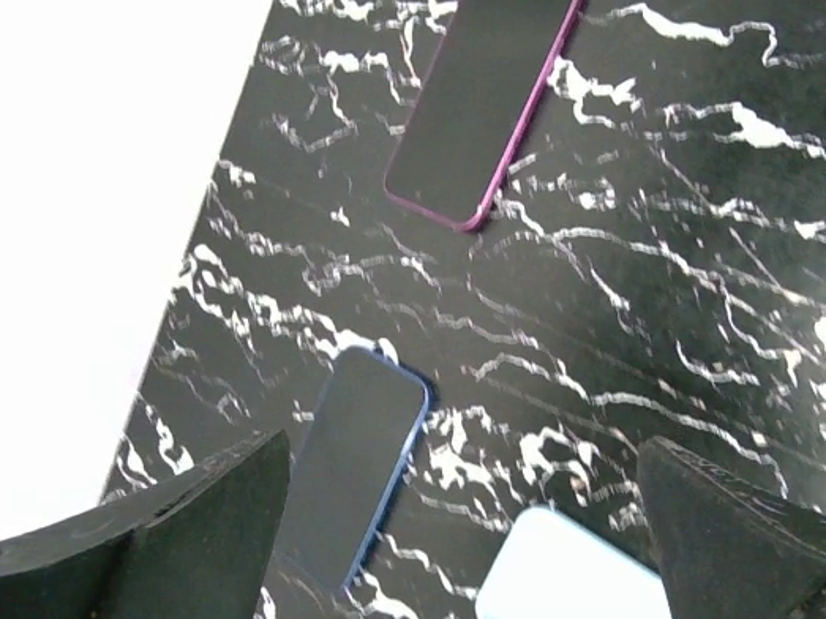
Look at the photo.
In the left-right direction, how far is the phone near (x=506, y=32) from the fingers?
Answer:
right 2.1 cm
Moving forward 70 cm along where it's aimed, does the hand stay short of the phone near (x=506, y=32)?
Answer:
no
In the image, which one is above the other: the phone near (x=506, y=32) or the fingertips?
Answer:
the phone near (x=506, y=32)
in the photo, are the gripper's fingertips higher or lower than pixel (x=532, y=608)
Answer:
higher
